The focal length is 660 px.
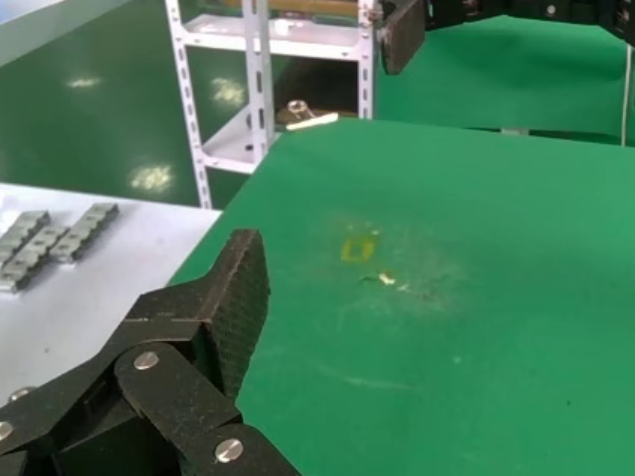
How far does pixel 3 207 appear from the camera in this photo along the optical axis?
0.918m

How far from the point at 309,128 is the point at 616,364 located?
1.606 ft

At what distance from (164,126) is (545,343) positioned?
220.4 cm

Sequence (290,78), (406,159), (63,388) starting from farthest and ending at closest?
1. (290,78)
2. (406,159)
3. (63,388)

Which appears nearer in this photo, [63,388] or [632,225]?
[63,388]

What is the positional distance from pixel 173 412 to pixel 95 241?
797 mm

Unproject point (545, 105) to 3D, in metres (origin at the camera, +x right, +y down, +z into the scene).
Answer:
(0.475, -0.275, 1.295)

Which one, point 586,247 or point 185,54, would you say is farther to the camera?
point 185,54

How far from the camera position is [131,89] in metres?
2.795

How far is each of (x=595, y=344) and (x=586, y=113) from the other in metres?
0.863

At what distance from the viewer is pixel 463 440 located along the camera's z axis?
0.467 metres

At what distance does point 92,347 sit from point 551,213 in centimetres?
49.7

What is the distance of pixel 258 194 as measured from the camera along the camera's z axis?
0.732m

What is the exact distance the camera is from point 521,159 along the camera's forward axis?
30.39 inches

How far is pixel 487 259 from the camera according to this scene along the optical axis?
62.7 centimetres

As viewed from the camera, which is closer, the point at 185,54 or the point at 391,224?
the point at 391,224

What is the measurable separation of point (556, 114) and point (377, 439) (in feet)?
3.326

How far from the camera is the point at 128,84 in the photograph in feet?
9.286

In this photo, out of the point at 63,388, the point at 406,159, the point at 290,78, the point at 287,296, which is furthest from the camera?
the point at 290,78

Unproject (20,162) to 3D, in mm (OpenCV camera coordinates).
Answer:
(-984, -258, 2376)

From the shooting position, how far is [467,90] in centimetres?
137.1

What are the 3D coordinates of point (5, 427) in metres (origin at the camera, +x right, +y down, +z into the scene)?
(-0.045, 0.027, 0.105)

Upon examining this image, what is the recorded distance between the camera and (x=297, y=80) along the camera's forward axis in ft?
8.914
